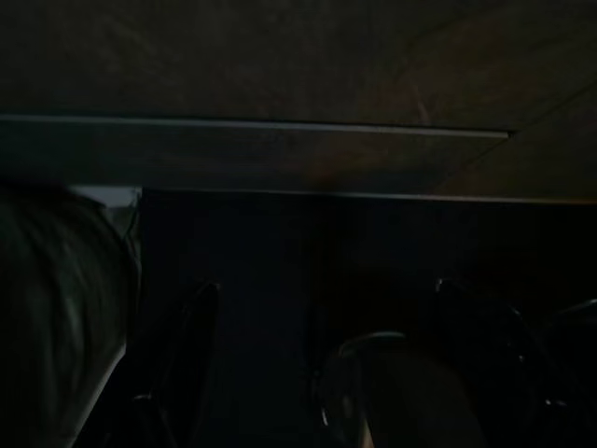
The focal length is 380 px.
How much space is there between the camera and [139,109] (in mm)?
322

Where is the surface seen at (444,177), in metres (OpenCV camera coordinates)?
(0.204, -0.058, 0.545)

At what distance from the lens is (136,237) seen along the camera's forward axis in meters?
0.68

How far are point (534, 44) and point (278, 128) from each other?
0.21 meters

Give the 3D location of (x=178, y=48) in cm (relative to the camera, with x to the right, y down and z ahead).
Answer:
(-7.7, -10.6, 23.7)

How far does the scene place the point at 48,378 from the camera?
1.543 feet

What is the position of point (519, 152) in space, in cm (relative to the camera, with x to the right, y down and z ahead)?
(24.7, -7.5, 43.1)

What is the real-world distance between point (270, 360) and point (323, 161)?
1.259 ft

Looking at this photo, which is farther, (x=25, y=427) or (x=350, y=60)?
(x=25, y=427)

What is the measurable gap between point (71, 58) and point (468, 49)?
0.840 ft

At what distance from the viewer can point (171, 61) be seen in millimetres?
251

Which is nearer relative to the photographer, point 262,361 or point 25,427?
point 25,427

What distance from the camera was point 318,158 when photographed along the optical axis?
46.0cm

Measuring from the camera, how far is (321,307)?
0.68 meters

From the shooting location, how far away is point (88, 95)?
298 mm

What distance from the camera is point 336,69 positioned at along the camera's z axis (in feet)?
0.85

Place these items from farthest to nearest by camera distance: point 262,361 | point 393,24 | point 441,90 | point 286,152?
1. point 262,361
2. point 286,152
3. point 441,90
4. point 393,24

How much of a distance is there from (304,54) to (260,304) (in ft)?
1.67

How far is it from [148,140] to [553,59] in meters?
0.35

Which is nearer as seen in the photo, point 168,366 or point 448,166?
point 168,366

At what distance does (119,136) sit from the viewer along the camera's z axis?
0.38 metres

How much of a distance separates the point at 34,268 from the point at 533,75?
558mm

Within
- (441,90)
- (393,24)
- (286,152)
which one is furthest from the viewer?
(286,152)
